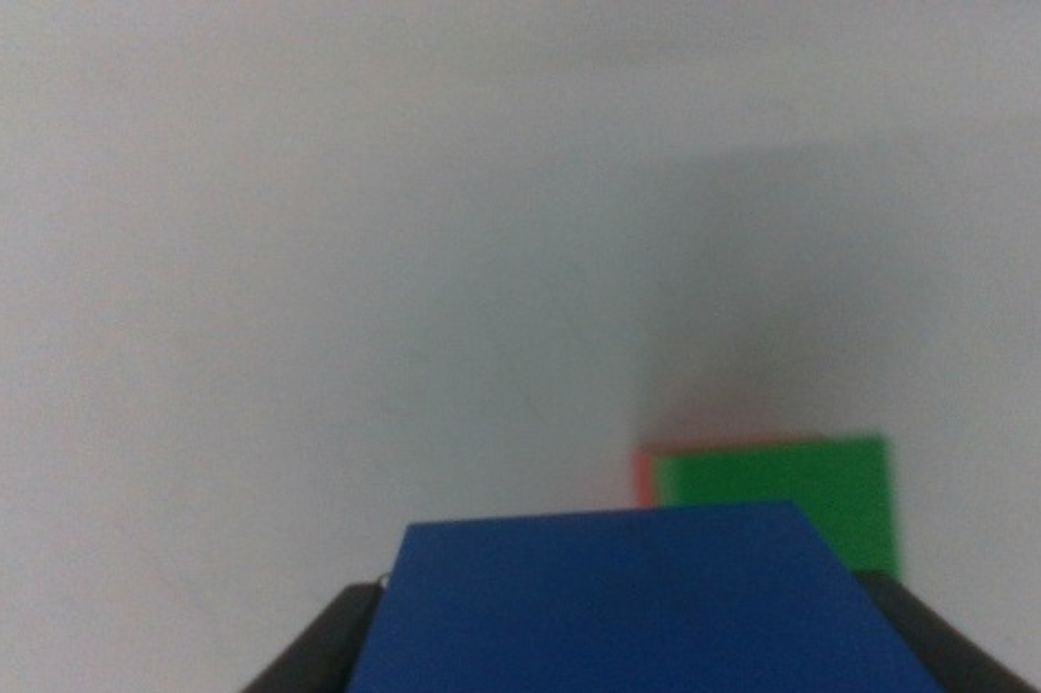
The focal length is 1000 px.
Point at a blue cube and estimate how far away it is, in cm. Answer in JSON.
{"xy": [658, 652], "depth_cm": 12.4}
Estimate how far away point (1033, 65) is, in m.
0.334
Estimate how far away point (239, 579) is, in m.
0.318
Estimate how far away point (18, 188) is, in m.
0.321
